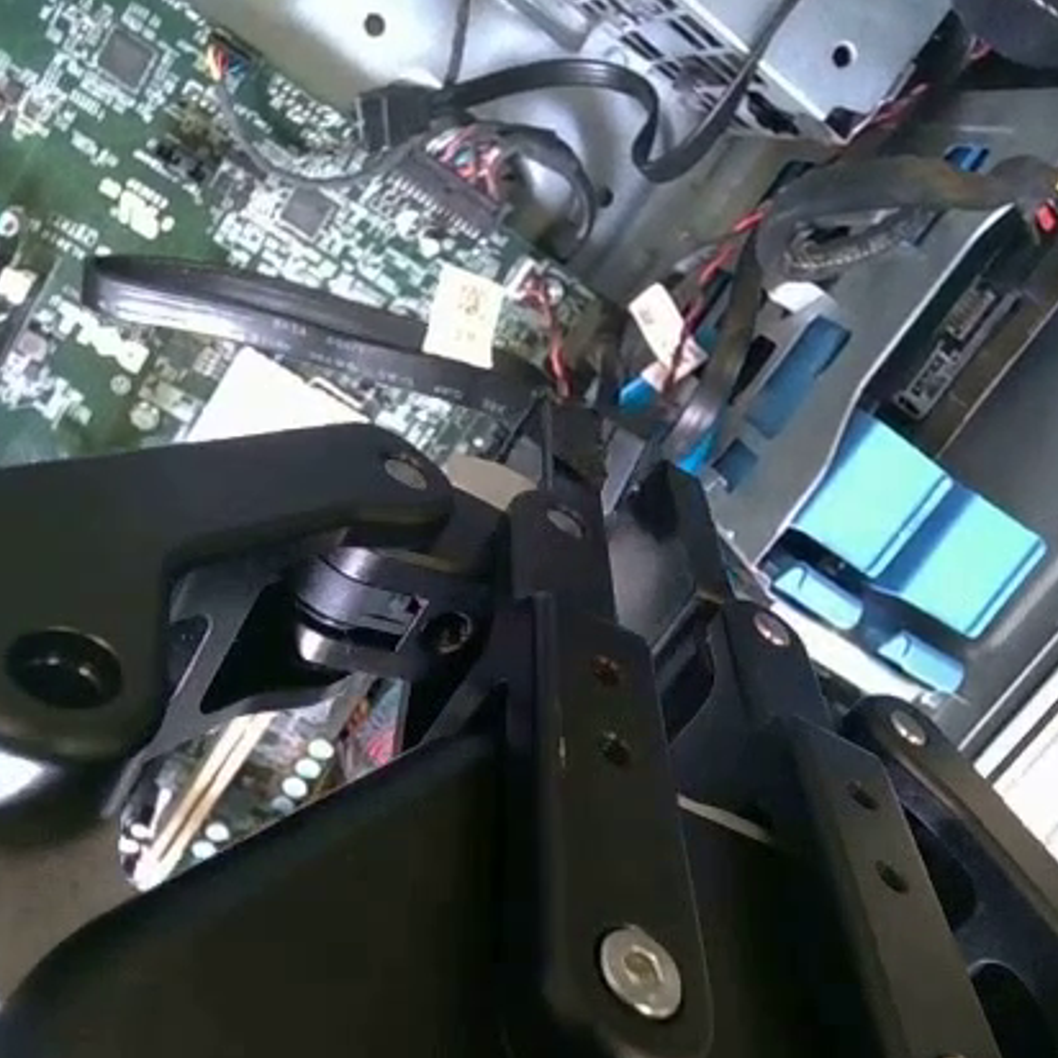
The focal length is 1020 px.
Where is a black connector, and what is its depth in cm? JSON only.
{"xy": [399, 114], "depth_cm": 26.1}
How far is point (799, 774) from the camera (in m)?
0.09
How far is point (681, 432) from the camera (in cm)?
22.6
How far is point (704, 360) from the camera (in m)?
0.23
